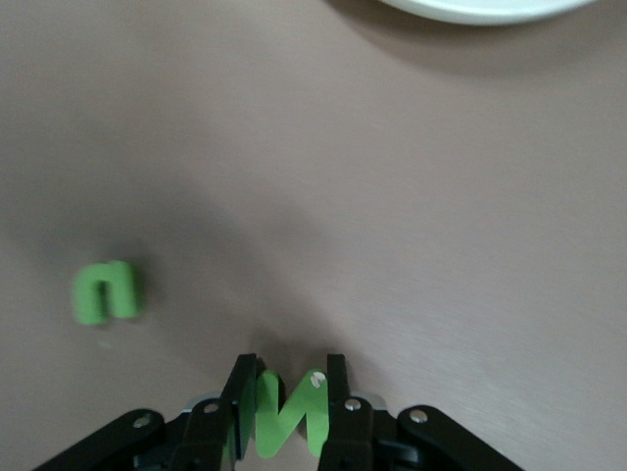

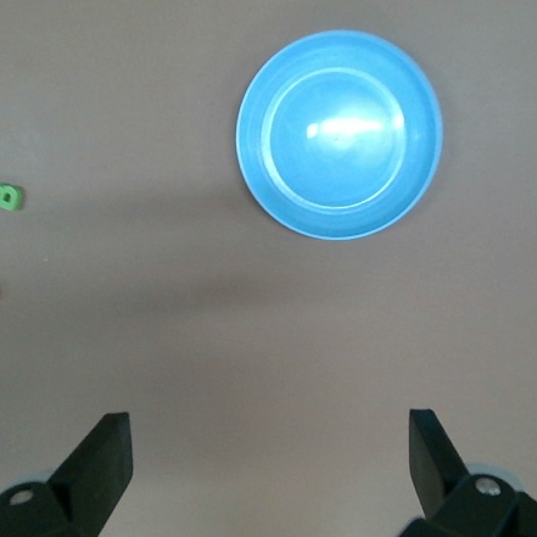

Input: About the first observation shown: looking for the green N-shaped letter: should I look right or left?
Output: left
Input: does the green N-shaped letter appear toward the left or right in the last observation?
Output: left
